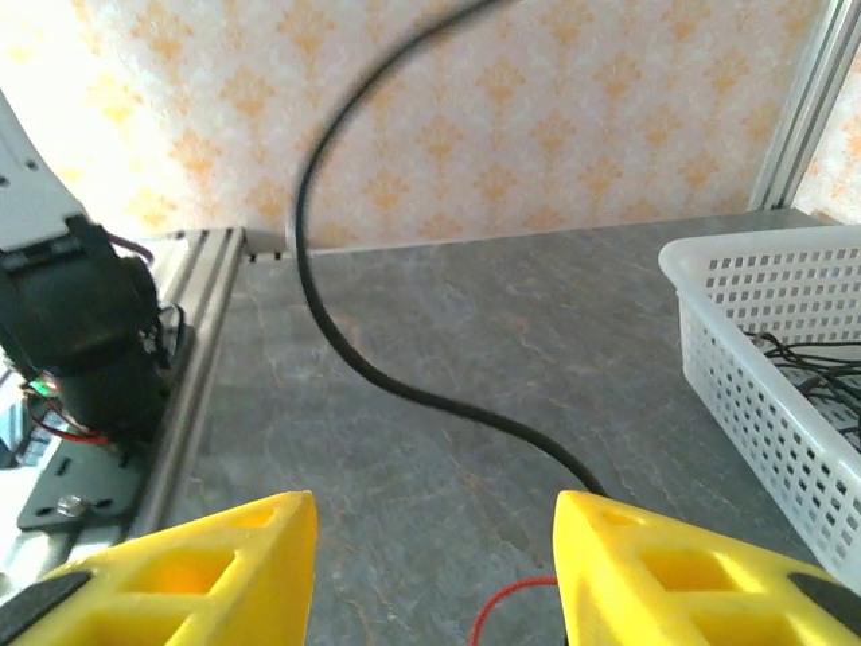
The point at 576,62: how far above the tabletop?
It's 172 millimeters up.
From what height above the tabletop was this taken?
It's 290 millimeters up.
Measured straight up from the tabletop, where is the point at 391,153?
It's 80 millimeters up.
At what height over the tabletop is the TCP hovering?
I'd estimate 206 millimeters.
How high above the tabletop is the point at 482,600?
Its height is 0 millimeters.
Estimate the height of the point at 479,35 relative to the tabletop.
Its height is 204 millimeters.
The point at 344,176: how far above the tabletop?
Its height is 55 millimeters.
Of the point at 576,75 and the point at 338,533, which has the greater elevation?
It's the point at 576,75.
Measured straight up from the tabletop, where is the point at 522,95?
It's 137 millimeters up.
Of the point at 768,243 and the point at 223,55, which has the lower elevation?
It's the point at 768,243.
